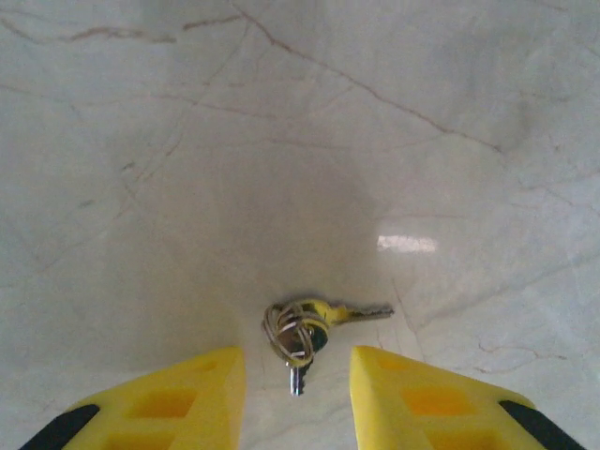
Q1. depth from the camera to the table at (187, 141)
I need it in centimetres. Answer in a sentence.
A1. The photo places the table at (187, 141) at a depth of 6.8 centimetres.

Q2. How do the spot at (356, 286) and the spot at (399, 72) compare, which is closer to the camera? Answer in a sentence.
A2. Of the spot at (356, 286) and the spot at (399, 72), the lower depth value goes to the spot at (399, 72).

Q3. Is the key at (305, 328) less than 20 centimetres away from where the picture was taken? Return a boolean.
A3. True

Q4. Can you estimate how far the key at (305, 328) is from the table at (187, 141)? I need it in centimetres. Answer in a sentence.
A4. The vector from the table at (187, 141) to the key at (305, 328) has a length of 5.1 centimetres.

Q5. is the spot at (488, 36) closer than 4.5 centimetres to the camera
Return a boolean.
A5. False

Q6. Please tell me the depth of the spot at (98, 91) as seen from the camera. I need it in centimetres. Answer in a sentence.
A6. The distance between the lens and the spot at (98, 91) is 6.2 centimetres.

